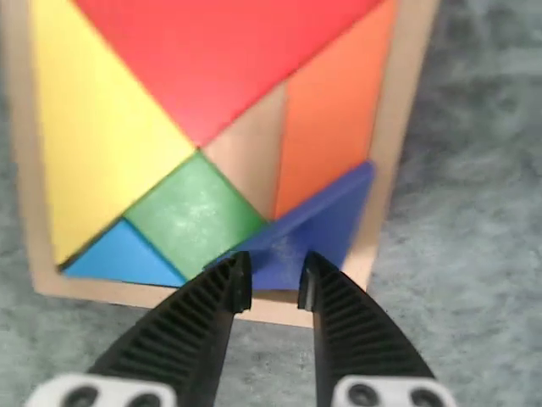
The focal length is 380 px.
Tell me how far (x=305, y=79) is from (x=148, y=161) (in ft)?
0.186

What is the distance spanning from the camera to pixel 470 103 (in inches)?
4.67

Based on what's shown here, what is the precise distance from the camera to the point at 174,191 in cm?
12.8

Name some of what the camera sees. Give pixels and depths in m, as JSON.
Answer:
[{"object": "green square", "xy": [193, 213], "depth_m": 0.130}, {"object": "tray", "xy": [412, 94], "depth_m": 0.110}, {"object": "red triangle", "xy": [221, 51], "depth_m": 0.110}, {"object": "light blue triangle", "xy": [128, 259], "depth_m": 0.140}, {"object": "yellow triangle", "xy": [94, 136], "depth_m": 0.125}]

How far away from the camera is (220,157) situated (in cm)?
12.2

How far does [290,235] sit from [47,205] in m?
0.086

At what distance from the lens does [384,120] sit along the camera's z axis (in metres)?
0.113

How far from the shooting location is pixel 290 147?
0.118 metres

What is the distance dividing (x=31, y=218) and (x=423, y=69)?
0.462 feet

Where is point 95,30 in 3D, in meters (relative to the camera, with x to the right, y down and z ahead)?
(-0.050, -0.049, 0.113)

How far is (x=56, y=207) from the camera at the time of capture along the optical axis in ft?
0.446

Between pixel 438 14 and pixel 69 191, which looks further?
pixel 69 191

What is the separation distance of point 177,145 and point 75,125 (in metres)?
0.034

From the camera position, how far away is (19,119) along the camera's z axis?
12.6 centimetres

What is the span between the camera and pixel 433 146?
0.408 ft

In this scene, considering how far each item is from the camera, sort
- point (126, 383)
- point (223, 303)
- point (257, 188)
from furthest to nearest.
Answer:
point (257, 188), point (223, 303), point (126, 383)

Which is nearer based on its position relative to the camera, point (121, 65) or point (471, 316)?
point (121, 65)

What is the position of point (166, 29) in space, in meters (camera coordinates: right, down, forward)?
(-0.029, -0.048, 0.110)
